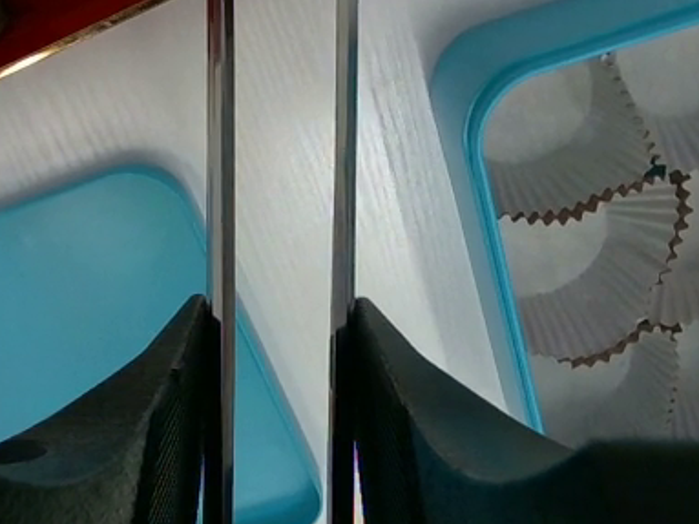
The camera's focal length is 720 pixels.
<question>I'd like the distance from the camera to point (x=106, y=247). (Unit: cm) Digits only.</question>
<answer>26.5</answer>
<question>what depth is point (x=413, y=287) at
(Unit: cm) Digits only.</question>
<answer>28.5</answer>
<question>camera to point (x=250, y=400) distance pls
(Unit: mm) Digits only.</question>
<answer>303</answer>
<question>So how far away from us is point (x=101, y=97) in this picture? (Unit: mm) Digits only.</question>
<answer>240</answer>
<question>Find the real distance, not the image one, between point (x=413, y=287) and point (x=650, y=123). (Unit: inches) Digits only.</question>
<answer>4.0</answer>
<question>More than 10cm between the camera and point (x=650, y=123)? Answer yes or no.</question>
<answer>yes</answer>
